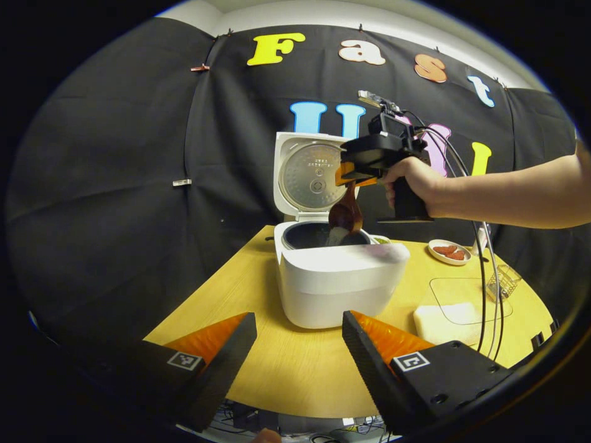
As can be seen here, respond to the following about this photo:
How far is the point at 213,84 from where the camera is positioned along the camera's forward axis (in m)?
0.714

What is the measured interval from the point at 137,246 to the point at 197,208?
0.369m

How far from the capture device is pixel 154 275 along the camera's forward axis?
713 mm

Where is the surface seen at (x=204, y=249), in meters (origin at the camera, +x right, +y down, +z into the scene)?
(-0.482, 0.164, 0.968)

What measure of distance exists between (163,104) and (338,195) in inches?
33.62

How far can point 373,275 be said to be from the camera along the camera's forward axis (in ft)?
0.954

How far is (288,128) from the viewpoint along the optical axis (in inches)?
31.40

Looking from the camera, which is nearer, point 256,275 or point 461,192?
point 461,192

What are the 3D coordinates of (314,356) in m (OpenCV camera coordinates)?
(0.034, 0.275, 0.278)

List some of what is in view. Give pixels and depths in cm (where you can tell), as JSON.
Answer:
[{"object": "open rice cooker", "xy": [336, 277], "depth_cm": 28.0}, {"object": "wooden spoon", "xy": [345, 214]}]

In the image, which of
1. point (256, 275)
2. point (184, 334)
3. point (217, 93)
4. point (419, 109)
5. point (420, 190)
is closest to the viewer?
point (420, 190)

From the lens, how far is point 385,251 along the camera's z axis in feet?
1.034

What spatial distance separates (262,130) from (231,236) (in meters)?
0.610

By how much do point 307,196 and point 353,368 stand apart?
0.475 metres

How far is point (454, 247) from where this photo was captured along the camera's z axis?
26.43 inches

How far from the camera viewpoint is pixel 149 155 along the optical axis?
2.001ft

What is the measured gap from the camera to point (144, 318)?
0.622 metres

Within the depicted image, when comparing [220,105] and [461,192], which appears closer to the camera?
[461,192]
